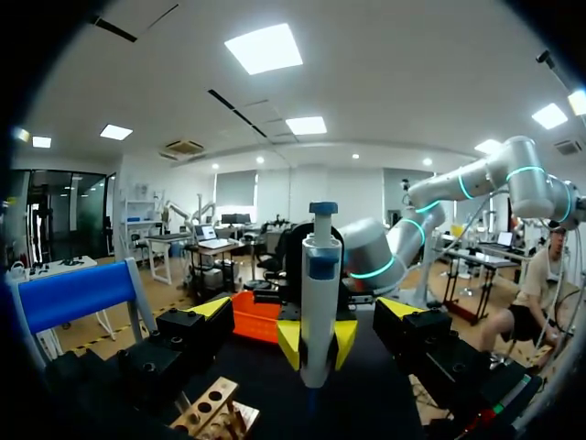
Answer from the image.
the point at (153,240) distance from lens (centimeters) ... 246
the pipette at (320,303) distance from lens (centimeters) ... 11
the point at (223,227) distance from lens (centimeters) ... 550
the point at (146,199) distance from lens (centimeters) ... 347
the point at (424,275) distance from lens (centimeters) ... 202
